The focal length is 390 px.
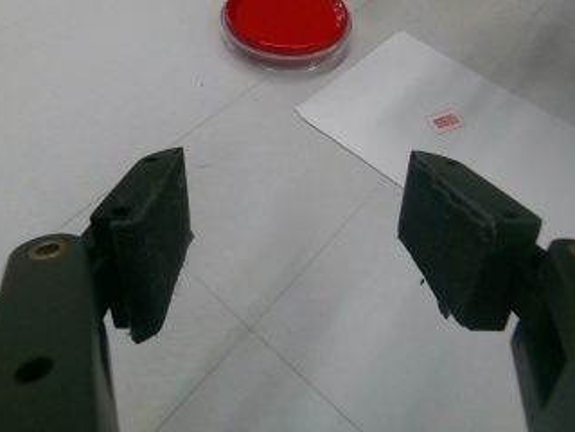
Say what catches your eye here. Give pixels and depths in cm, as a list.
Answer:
- round red dish (286, 22): 23.4 cm
- white paper sheet (464, 116): 22.3 cm

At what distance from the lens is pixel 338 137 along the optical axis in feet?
0.677

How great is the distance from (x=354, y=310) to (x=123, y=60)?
0.191 meters

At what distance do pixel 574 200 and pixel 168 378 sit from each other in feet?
0.673

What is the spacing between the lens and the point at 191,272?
161 millimetres

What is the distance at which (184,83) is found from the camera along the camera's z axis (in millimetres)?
219

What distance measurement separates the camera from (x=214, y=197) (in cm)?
18.2

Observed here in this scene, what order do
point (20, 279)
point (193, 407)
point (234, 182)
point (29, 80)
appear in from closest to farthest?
point (20, 279), point (193, 407), point (234, 182), point (29, 80)

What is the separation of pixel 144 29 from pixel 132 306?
219mm

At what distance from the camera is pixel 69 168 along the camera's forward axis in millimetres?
183

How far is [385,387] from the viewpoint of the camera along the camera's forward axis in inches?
5.72

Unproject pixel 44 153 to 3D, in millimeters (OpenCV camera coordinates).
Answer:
(-120, -31, 186)

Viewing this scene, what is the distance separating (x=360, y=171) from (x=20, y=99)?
0.606 feet

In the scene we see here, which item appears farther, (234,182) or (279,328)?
(234,182)

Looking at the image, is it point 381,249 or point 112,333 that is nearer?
point 112,333

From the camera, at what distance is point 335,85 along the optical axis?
227 millimetres

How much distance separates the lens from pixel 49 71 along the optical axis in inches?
8.48

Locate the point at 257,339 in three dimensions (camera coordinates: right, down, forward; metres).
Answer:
(-0.012, 0.048, 0.150)
